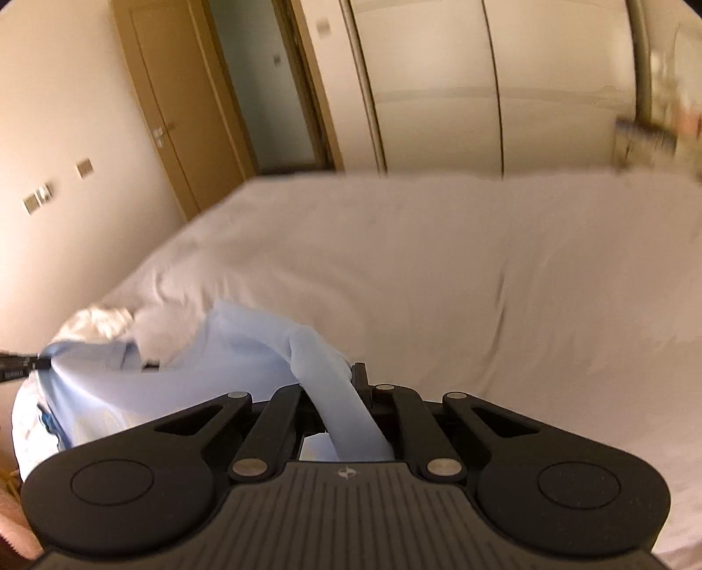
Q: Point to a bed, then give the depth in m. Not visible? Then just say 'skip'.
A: (x=482, y=285), 0.5 meters
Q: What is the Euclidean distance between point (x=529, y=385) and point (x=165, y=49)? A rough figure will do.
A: Looks like 2.6 meters.
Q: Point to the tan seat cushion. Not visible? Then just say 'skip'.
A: skip
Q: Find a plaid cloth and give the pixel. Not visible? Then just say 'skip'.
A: skip
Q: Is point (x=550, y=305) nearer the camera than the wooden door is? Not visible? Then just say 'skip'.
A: yep
